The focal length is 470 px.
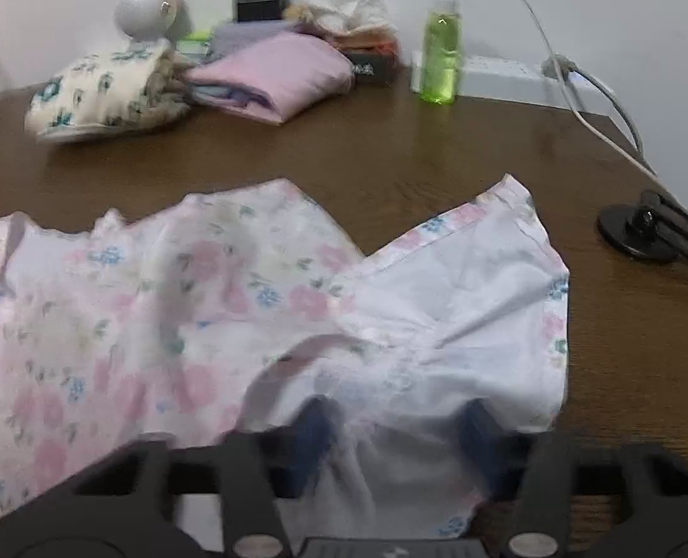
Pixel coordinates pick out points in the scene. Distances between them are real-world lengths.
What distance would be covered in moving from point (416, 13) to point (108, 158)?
0.368 meters

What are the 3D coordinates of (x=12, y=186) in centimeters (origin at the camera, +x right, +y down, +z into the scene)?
(-32.1, -9.1, 36.9)

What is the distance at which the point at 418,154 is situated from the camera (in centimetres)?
36.2

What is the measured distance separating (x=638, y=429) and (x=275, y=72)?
1.323 ft

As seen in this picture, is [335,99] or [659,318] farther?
[335,99]

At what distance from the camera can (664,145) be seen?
1.651 feet

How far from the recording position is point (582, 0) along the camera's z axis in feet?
1.405

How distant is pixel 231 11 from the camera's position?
519 mm

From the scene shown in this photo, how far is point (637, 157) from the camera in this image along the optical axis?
1.246 ft

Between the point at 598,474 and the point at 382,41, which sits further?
the point at 382,41

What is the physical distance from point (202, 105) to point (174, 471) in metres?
0.452

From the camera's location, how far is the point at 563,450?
8.0 centimetres

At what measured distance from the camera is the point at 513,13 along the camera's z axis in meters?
0.460

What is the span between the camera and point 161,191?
329mm

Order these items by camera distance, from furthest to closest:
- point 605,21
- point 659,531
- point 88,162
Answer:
point 605,21 → point 88,162 → point 659,531

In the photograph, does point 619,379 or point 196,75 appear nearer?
point 619,379

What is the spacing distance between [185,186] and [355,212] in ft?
0.436

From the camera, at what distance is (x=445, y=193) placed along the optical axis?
1.027ft

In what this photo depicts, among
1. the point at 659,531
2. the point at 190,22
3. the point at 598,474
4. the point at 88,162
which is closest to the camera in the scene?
the point at 659,531

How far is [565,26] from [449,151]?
0.271 metres

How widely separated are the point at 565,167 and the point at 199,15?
483mm

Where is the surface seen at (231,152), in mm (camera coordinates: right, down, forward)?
(-94, -104, 375)

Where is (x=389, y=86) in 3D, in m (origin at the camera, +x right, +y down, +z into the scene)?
(0.045, -0.206, 0.475)
